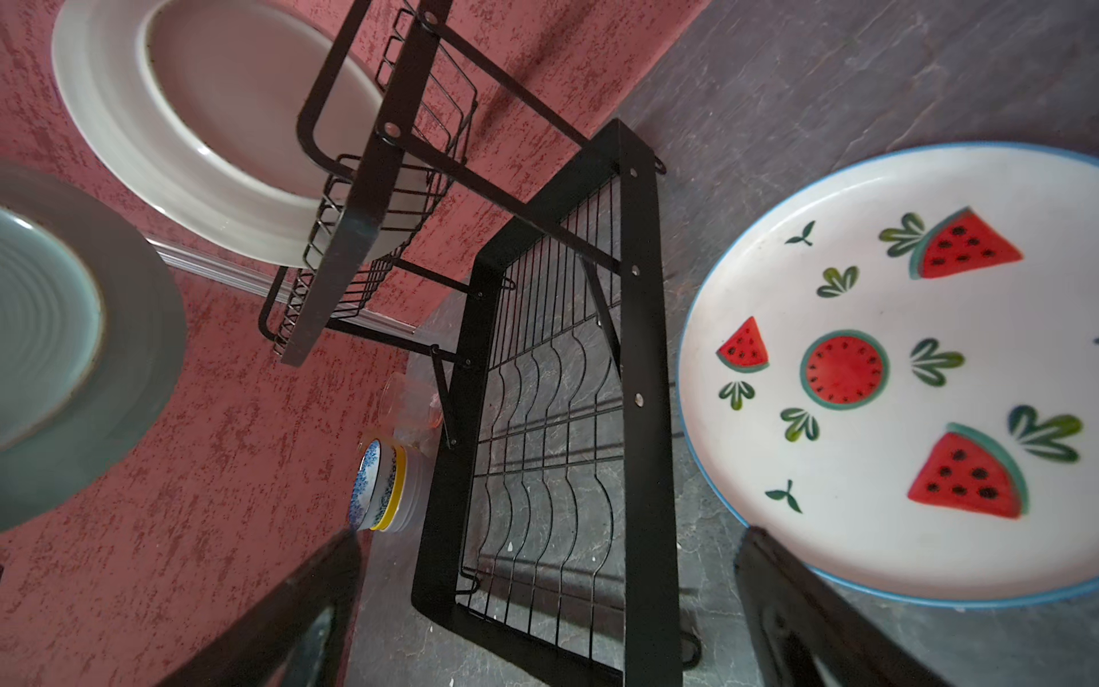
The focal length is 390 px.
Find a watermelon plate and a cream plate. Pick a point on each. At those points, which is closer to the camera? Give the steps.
Watermelon plate: at (892, 356), depth ≈ 19.2 cm
Cream plate: at (226, 119), depth ≈ 21.7 cm
Depths: 19.2 < 21.7
Closer to the camera: watermelon plate
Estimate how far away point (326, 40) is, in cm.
26.8
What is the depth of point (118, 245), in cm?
23.0
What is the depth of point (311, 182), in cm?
23.7
